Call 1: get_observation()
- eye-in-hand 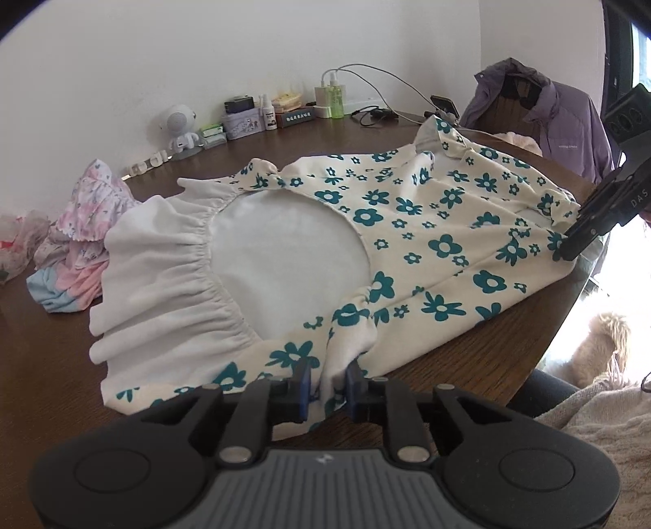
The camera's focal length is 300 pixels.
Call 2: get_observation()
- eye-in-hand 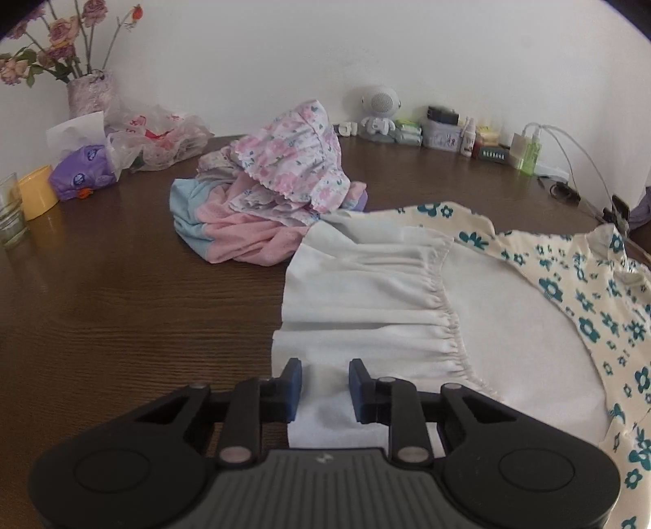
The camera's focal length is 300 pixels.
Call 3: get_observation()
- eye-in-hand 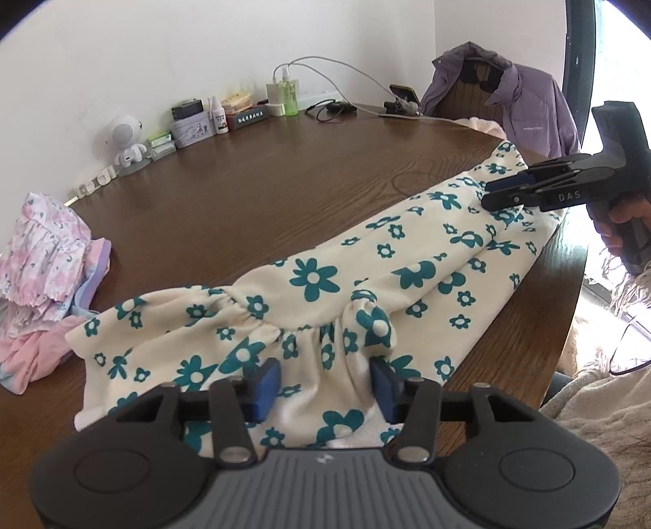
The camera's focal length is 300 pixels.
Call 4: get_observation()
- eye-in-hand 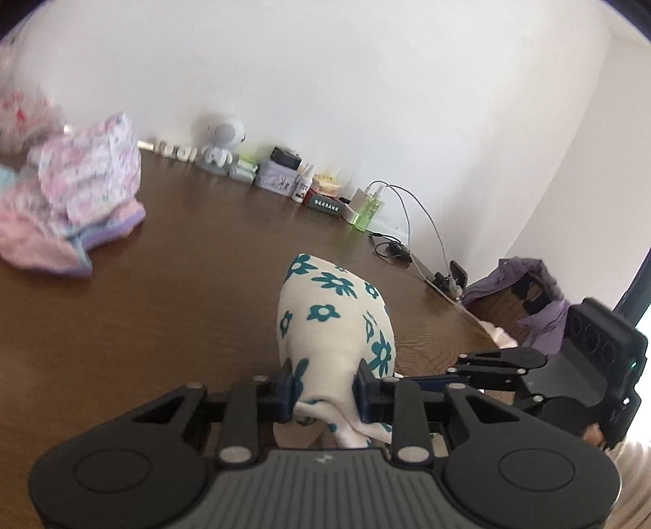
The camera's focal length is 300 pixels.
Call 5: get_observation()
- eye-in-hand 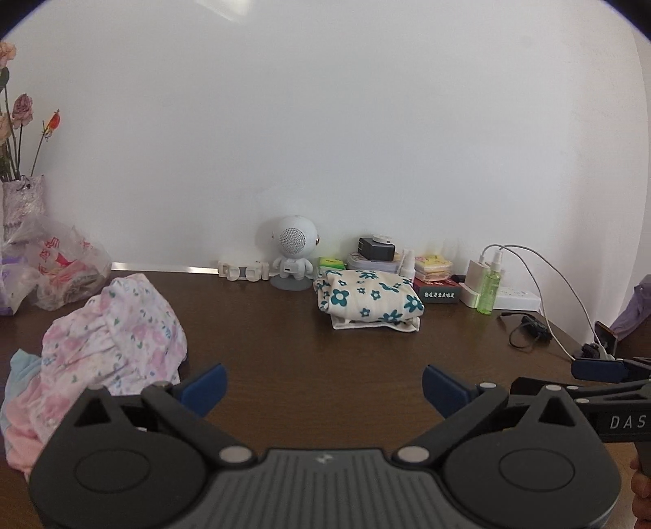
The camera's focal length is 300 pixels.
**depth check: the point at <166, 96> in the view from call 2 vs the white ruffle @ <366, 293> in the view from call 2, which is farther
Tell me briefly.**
The farther one is the point at <166, 96> in the view from call 2.

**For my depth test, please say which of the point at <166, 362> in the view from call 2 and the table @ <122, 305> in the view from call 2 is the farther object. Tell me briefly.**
The table @ <122, 305> in the view from call 2 is further.

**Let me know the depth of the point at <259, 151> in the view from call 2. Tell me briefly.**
The point at <259, 151> in the view from call 2 sits about 0.284 meters away.

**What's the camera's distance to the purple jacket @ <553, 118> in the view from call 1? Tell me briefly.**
I'd say 0.600 meters.

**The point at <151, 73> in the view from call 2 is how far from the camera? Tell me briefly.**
Around 0.476 meters.

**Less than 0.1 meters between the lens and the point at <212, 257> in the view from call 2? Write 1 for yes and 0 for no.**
0

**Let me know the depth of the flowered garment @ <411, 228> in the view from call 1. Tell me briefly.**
The flowered garment @ <411, 228> in the view from call 1 sits about 0.263 meters away.

